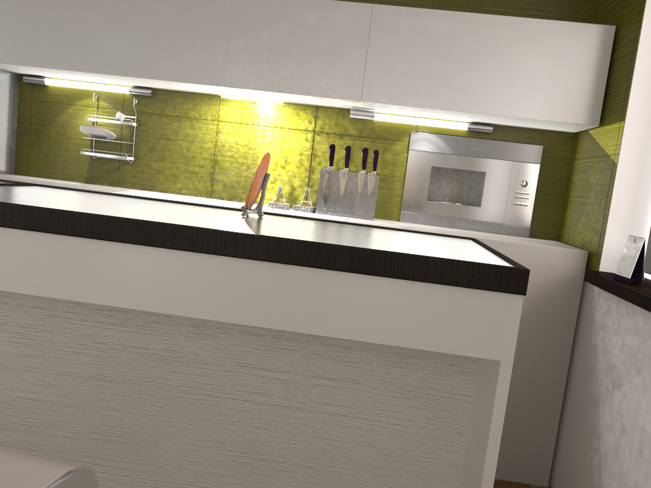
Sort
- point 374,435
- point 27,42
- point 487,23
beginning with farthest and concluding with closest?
point 27,42 > point 487,23 > point 374,435

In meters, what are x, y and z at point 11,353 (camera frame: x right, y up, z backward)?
(-0.83, -0.29, -1.49)

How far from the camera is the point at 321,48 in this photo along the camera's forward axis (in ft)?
8.43

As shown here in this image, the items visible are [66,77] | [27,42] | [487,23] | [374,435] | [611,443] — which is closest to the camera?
[374,435]

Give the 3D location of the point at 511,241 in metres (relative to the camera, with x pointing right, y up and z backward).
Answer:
(0.81, 0.01, -2.47)

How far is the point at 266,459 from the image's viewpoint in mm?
1448

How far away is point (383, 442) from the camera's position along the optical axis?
1.41 meters

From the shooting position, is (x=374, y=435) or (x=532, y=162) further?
(x=532, y=162)

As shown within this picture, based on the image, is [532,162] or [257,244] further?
[532,162]

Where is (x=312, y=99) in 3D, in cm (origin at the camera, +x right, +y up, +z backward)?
(-6, 69, -270)

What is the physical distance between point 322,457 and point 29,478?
73 cm

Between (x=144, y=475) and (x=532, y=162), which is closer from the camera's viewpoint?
(x=144, y=475)

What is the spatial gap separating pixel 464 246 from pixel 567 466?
1.47m

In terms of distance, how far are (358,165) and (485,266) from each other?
6.13 feet

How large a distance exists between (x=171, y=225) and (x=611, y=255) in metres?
1.89

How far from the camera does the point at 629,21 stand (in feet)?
7.70

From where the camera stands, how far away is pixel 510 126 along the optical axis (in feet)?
9.34

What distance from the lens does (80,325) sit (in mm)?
1458

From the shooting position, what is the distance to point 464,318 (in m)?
1.15

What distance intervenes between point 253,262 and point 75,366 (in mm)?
642

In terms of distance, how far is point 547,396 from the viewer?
2511 mm

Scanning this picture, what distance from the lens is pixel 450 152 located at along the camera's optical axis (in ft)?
9.43

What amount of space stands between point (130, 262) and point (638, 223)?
202cm
